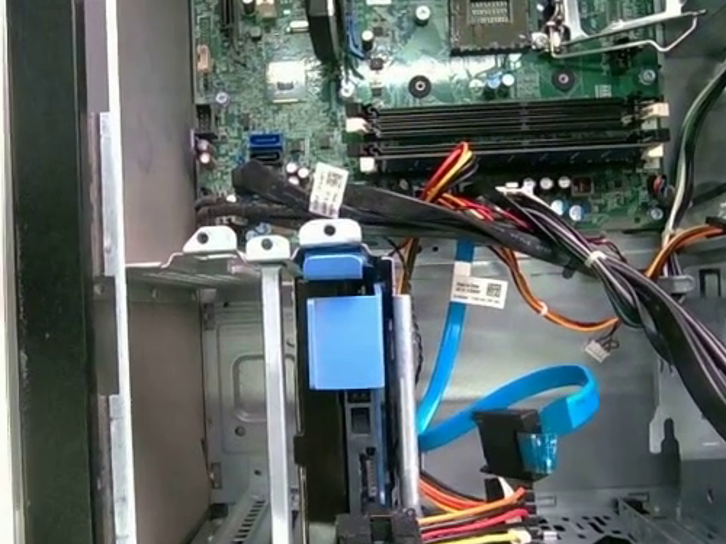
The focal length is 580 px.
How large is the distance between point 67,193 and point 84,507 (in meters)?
0.08

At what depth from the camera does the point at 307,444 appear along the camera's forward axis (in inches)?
6.47

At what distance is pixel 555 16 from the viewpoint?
1.002ft

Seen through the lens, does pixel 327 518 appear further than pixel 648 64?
No

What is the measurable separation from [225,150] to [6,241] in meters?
0.14

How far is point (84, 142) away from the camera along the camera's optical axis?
15.1 cm

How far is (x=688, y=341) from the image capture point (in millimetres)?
209

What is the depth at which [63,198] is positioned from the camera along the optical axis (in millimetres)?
147

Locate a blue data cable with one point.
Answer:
(519, 435)

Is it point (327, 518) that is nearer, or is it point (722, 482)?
point (327, 518)

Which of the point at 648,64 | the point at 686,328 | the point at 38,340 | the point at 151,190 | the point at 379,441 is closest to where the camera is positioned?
the point at 38,340

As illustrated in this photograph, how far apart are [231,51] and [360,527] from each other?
0.26 metres

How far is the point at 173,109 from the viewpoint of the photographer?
0.28 metres

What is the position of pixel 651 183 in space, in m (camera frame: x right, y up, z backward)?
(0.147, 0.045, -0.300)

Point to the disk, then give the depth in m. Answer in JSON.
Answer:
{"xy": [344, 341], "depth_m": 0.162}

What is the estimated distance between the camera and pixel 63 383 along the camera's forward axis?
0.472 ft

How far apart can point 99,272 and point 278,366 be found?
55 mm

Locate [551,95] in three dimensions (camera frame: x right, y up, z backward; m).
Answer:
(0.098, 0.092, -0.309)

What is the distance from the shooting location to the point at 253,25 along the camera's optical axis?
0.31 meters
